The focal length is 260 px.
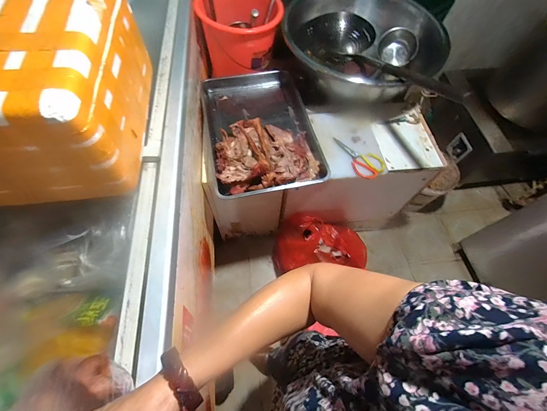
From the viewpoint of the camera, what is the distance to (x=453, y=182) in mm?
1588

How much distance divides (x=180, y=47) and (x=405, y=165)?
921mm

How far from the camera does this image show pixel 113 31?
0.499 m

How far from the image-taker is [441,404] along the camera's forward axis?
0.568ft

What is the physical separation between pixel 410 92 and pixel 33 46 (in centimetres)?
209.3

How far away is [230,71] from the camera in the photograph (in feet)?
3.896

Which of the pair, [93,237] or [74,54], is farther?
[93,237]

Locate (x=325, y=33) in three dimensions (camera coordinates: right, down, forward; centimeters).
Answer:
(25.7, -84.4, 125.7)

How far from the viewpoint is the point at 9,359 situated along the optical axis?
592mm

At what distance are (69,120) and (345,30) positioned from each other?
132.0cm

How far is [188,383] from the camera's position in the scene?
269 mm

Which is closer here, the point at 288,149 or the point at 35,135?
the point at 35,135

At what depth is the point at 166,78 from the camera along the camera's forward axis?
0.769 metres

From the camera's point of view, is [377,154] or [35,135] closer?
[35,135]

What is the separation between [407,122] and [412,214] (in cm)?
79.8

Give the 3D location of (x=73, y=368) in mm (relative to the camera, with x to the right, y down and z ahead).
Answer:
(-275, 222, 369)

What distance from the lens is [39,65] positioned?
380 mm

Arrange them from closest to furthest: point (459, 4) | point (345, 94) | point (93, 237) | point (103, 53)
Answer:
point (103, 53) < point (93, 237) < point (345, 94) < point (459, 4)

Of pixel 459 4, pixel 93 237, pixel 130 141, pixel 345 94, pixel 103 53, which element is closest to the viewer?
pixel 103 53

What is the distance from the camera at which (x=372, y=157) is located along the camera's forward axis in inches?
39.58

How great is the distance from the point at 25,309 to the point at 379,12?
161.6 cm

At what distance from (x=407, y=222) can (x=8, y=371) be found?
6.033 feet

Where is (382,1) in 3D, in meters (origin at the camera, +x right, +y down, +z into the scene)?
(0.468, -0.874, 1.091)
